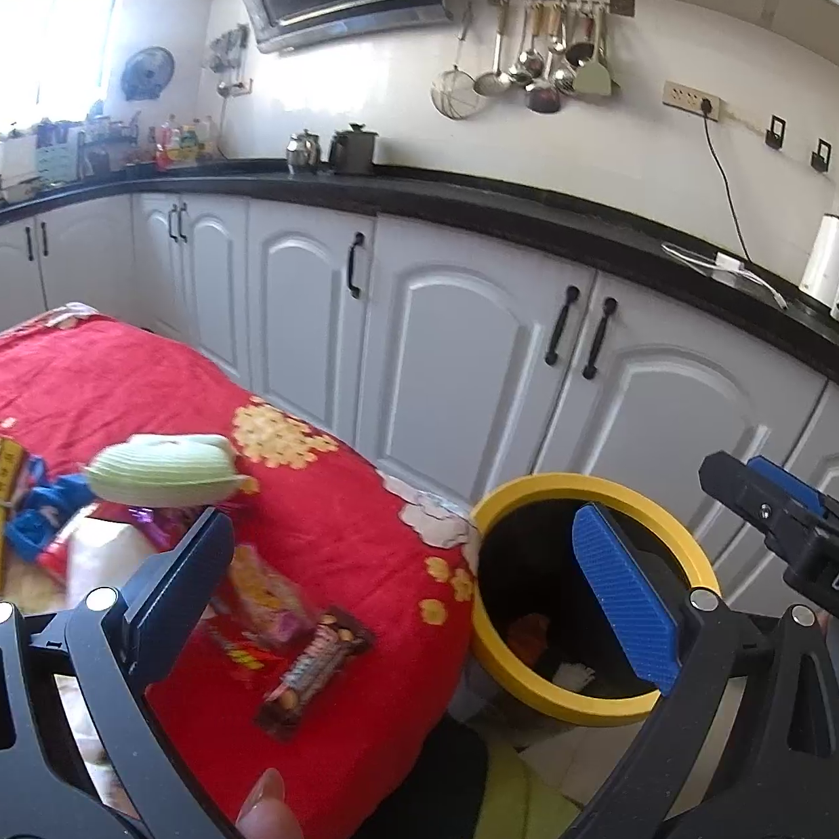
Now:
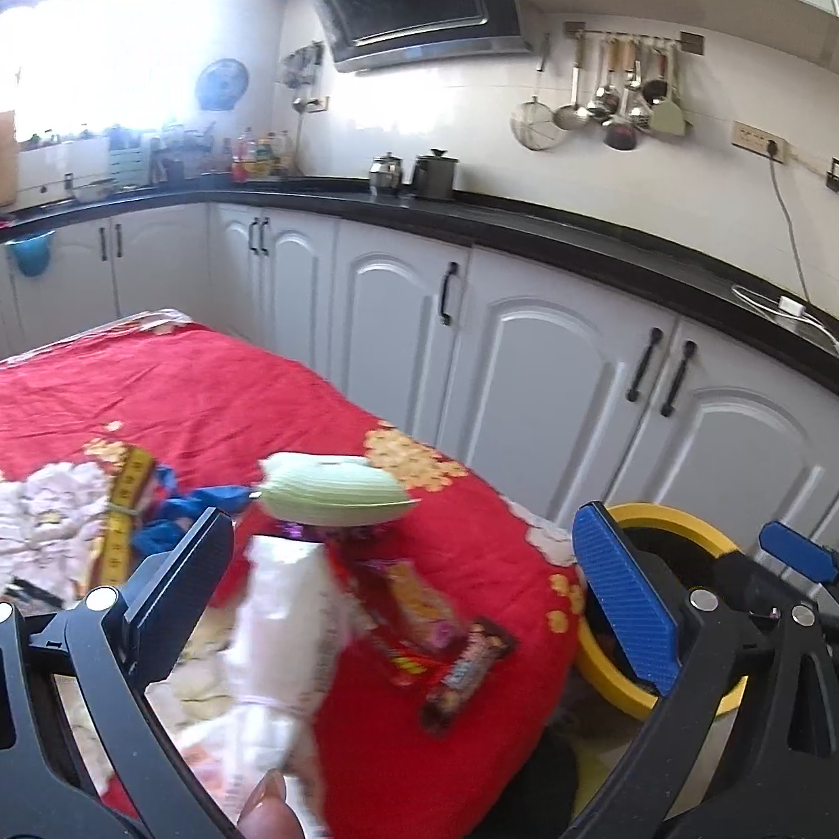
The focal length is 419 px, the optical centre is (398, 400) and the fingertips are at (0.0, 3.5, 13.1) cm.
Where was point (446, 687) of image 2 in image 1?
[284, 686]
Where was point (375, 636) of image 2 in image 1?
[211, 625]
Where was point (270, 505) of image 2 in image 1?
[96, 486]
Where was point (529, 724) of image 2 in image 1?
[403, 723]
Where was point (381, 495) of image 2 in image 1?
[203, 472]
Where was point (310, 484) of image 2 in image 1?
[130, 463]
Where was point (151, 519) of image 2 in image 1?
[21, 509]
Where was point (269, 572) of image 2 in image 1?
[81, 554]
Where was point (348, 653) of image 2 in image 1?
[185, 644]
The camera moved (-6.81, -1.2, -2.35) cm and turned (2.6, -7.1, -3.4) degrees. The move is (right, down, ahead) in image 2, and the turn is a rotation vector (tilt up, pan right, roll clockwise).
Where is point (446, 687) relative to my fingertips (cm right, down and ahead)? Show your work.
In image 1: (284, 686)
Lens distortion: too large to triangulate
Estimated depth ≈ 18.2 cm
Right of the camera ≈ 2.5 cm
Down from the camera ≈ 15.2 cm
Offset = (right, down, depth) - fingertips = (2.5, 15.2, 18.2) - (0.0, 3.5, 13.1) = (2.5, 11.7, 5.1) cm
Between the fingers? no
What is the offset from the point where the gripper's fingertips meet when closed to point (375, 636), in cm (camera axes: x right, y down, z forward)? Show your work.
In image 1: (211, 625)
Lens distortion: too large to triangulate
Estimated depth ≈ 20.8 cm
Right of the camera ≈ -1.3 cm
Down from the camera ≈ 13.3 cm
Offset = (right, down, depth) - fingertips = (-1.3, 13.3, 20.8) - (0.0, 3.5, 13.1) = (-1.3, 9.8, 7.7) cm
Between the fingers? no
